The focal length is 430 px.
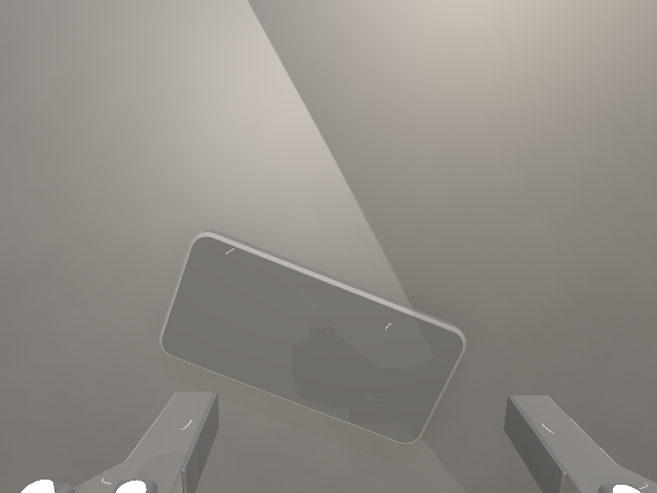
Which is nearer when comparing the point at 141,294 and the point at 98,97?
the point at 98,97

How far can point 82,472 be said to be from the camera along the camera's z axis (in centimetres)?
25.4

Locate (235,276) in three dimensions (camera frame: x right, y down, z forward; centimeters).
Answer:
(-4.6, 1.5, 21.6)

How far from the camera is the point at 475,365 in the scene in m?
0.229

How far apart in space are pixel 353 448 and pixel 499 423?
8.1 cm

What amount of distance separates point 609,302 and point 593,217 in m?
0.045

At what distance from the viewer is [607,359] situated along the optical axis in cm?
22.5

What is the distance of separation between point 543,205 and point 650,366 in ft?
0.342

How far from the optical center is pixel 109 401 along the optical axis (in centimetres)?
24.3

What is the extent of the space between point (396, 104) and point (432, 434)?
0.176 meters

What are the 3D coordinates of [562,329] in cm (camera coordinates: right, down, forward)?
(12.0, 4.3, 22.3)

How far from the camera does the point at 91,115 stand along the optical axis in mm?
210

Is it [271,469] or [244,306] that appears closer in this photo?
[244,306]

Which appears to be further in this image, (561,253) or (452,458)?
(452,458)

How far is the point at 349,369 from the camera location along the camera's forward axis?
224mm

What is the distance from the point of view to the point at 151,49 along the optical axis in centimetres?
20.2

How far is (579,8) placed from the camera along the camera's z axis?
0.626 ft

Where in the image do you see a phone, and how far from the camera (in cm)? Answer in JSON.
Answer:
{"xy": [309, 338], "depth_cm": 22.1}
